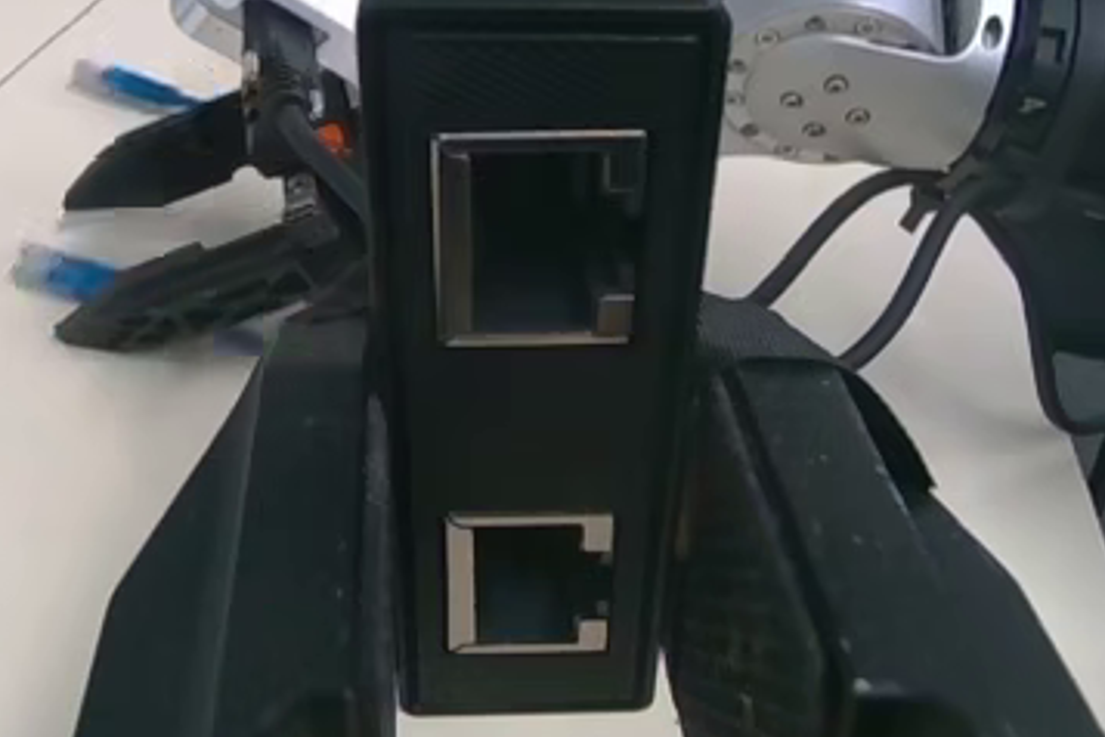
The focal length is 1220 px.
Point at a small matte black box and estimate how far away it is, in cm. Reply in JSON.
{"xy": [540, 20], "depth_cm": 6.9}
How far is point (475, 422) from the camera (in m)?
0.08
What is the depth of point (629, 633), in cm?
8.5
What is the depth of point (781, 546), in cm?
6.5
